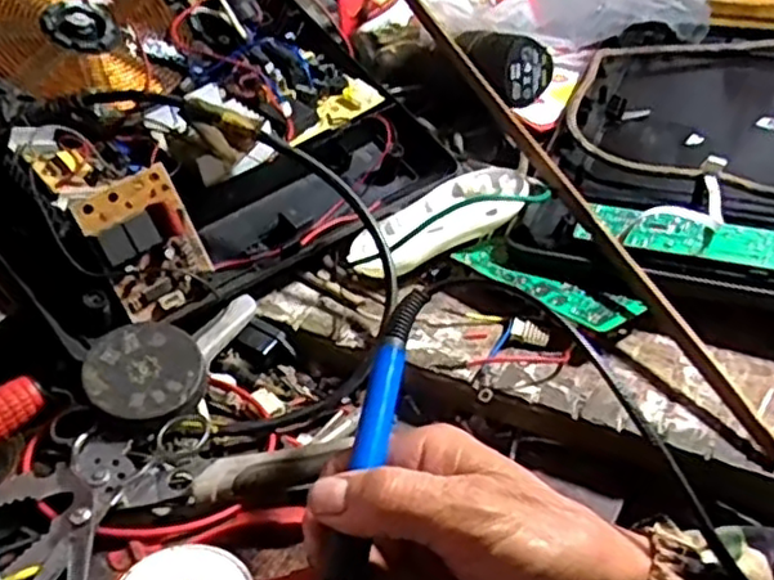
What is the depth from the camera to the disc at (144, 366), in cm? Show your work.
Edges: (81, 371), (208, 371)
Actual size across the view: about 6.3 cm
Size in the image = 208 - 81 = 127 px
Focal length: about 800 px
Distance = focal length * actual size / size in the image = 800 * 6.3 / 127 = 39.7 cm
